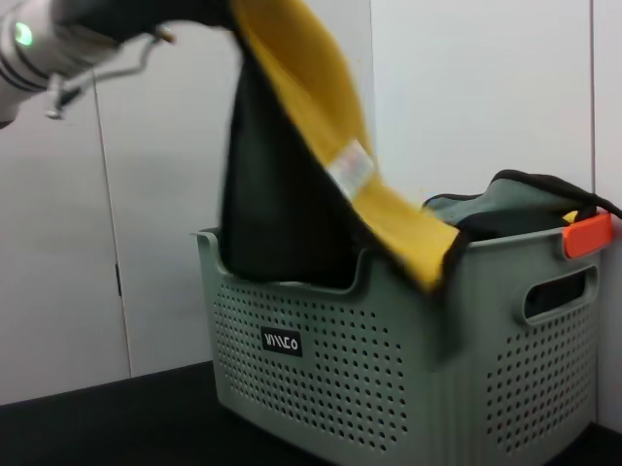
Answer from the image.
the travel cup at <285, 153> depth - not in this picture
can see the storage box - yes
